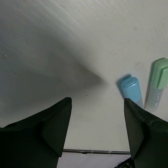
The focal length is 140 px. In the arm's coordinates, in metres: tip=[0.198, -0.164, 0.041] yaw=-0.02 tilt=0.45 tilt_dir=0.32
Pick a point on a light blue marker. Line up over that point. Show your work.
Light blue marker: pixel (131, 91)
Where the gripper would land: (88, 84)
Error right in the image ≈ 0.054 m
Error up in the image ≈ -0.018 m
Image right, in the arm's axes = (cos(yaw), sin(yaw)) = (cos(-0.02), sin(-0.02)) = (1.000, -0.020)
Image up, in the arm's axes = (-sin(yaw), cos(yaw)) = (0.020, 1.000)
Move = error right * image right + error up * image up = 0.054 * (1.000, -0.020) + (-0.018) * (0.020, 1.000) = (0.054, -0.019) m
Goal = tip + move = (0.198, -0.164) + (0.054, -0.019) = (0.252, -0.183) m
Distance to move = sqrt(0.054^2 + (-0.019)^2) = 0.057 m
Lined up to begin with (within 0.02 m)? 0.057 >= 0.02, so no
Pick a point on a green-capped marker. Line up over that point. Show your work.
Green-capped marker: pixel (160, 82)
Where the gripper would land: (88, 84)
Error right in the image ≈ 0.102 m
Error up in the image ≈ -0.019 m
Image right, in the arm's axes = (cos(yaw), sin(yaw)) = (cos(-0.02), sin(-0.02)) = (1.000, -0.020)
Image up, in the arm's axes = (-sin(yaw), cos(yaw)) = (0.020, 1.000)
Move = error right * image right + error up * image up = 0.102 * (1.000, -0.020) + (-0.019) * (0.020, 1.000) = (0.102, -0.021) m
Goal = tip + move = (0.198, -0.164) + (0.102, -0.021) = (0.300, -0.185) m
Distance to move = sqrt(0.102^2 + (-0.021)^2) = 0.104 m
Lined up to begin with (within 0.02 m)? 0.104 >= 0.02, so no
